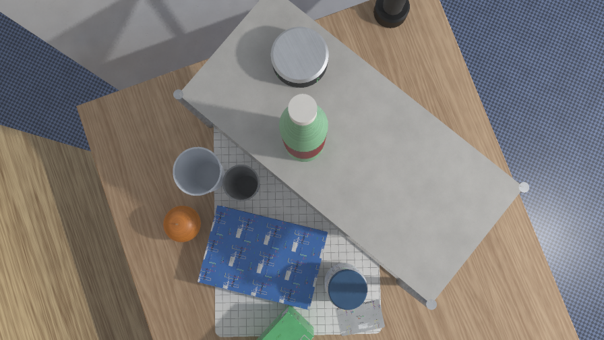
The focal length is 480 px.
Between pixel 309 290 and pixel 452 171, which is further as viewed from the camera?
pixel 309 290

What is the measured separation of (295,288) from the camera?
909 mm

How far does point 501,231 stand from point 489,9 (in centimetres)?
111.4

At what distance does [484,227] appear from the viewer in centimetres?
71.1

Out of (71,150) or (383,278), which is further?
(71,150)

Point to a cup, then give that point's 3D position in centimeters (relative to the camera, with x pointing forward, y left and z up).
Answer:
(240, 183), at (96.1, 12.1, -2.6)

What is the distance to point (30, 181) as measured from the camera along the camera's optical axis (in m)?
1.00

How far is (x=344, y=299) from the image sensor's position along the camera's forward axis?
0.84 metres

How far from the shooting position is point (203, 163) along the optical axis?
37.97 inches

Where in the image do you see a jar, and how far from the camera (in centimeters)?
(346, 286), 84.0 centimeters

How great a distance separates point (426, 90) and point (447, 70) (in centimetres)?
5.9

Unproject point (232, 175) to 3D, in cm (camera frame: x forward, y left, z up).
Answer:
(90.4, 12.9, -0.9)

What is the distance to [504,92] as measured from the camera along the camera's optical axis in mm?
1730

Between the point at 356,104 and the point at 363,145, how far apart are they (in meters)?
0.06

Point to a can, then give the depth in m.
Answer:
(299, 57), 0.703 m

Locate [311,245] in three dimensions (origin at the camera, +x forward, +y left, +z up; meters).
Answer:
(0.916, -0.019, -0.144)

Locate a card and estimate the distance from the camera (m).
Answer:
(360, 318), 0.936 m

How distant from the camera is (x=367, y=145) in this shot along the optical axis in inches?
28.52

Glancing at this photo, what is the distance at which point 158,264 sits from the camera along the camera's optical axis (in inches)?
37.53

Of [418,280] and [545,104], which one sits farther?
[545,104]

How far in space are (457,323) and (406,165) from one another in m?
0.40
